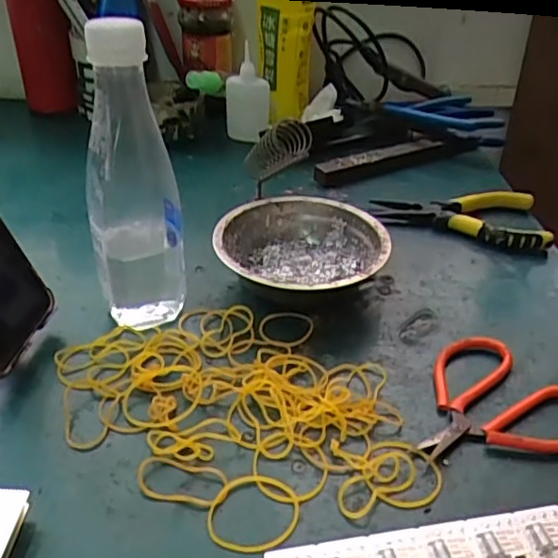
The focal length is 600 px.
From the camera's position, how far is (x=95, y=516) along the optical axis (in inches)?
11.66

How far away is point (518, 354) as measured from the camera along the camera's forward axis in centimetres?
39.5

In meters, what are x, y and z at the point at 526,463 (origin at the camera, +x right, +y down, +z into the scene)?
(0.136, 0.101, 0.331)

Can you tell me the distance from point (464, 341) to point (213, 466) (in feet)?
0.60

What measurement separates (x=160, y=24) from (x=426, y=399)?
0.51 meters

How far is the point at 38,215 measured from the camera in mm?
525

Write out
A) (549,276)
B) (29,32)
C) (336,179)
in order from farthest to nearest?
(29,32), (336,179), (549,276)

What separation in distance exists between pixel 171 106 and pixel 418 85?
0.24m

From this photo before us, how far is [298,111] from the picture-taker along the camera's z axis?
2.051 feet

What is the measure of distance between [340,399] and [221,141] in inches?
14.06

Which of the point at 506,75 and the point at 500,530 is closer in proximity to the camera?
the point at 500,530

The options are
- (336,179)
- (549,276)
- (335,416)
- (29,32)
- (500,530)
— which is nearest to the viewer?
(500,530)

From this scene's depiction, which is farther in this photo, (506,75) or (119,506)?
(506,75)

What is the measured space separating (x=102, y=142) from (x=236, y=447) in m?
0.19

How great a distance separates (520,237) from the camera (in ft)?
1.56

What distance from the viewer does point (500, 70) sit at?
2.118 ft

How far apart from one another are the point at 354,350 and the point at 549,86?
1.191 feet

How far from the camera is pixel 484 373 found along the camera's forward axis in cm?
39.1

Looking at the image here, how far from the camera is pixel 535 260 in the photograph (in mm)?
475

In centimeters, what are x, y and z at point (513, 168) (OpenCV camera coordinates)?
(25.2, -11.9, 64.9)

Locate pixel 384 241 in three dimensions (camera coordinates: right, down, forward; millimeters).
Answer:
(73, -26, 420)

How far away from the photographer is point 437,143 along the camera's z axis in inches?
22.14

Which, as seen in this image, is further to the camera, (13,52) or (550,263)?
(13,52)
